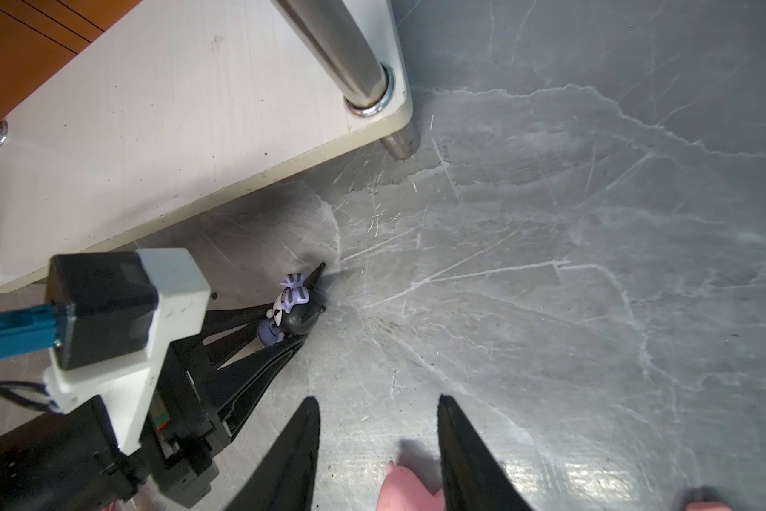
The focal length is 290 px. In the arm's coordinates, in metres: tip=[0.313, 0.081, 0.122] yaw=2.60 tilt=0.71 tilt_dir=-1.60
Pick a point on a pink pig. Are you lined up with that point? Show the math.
Pink pig: pixel (402, 495)
Spot straight below the gripper: (437, 347)
Gap right in the image ≈ -0.019 m
Gap up in the image ≈ -0.078 m
Image right, in the arm's axes = (cos(yaw), sin(yaw)) = (cos(2.60), sin(2.60)) = (-0.857, 0.516)
Image up, in the arm's axes = (-sin(yaw), cos(yaw)) = (-0.516, -0.857)
Move = gap right × image right + gap up × image up = -0.019 × (-0.857, 0.516) + (-0.078) × (-0.516, -0.857) = (0.057, 0.057) m
New position = tip + move = (0.313, 0.081) + (0.057, 0.057) = (0.370, 0.138) m
Length of the move = √(0.057² + 0.057²) = 0.081 m
Lined up (within 0.02 m)? 0.081 ≥ 0.02, so no
